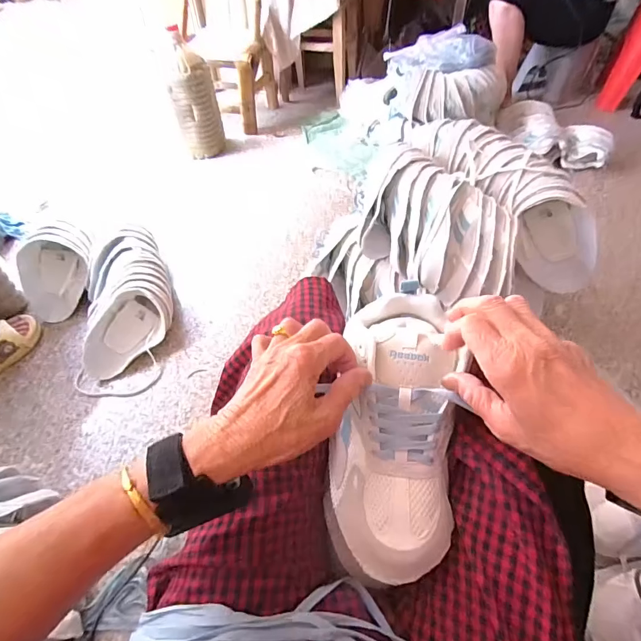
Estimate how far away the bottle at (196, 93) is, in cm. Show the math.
Opposite edges: (174, 25), (208, 158)
Actual span ≈ 50.1 cm
Span in the image = √((208 − 174)² + (158 − 25)²) = 137 px
Focal length ≈ 390 px
Depth = focal length × actual span / span in the image = 390 × 50.1 / 137 = 142.6 cm
